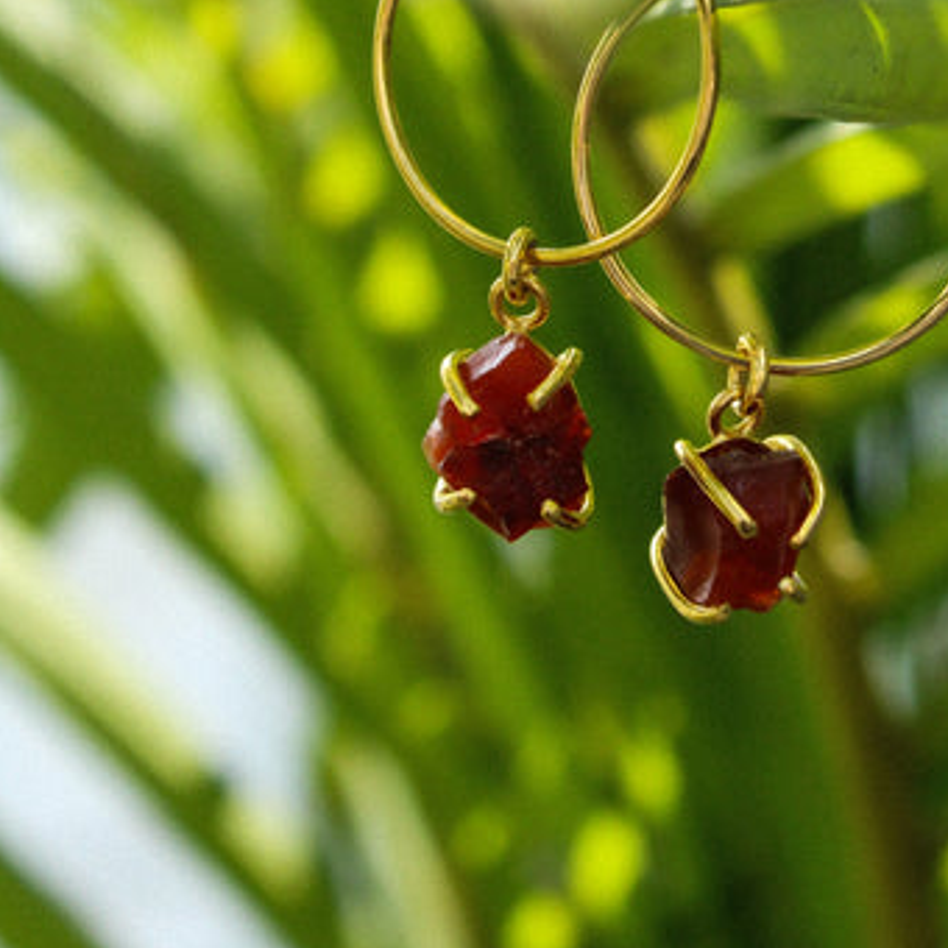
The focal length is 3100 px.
Q1. Please, the length of the dangling gem charm at column 511, row 422? Reply in plain English.
A1. Tip to tip, the dangling gem charm at column 511, row 422 measures about 1.6 cm.

Q2. How far away does the gold hoop at column 612, row 37 sit from the point where this was shot? Reply in plain English.
A2. From where the picture was taken, the gold hoop at column 612, row 37 is about 15.6 cm away.

Q3. width of the dangling gem charm at column 511, row 422? Reply in plain English.
A3. The real width of the dangling gem charm at column 511, row 422 is roughly 0.8 cm.

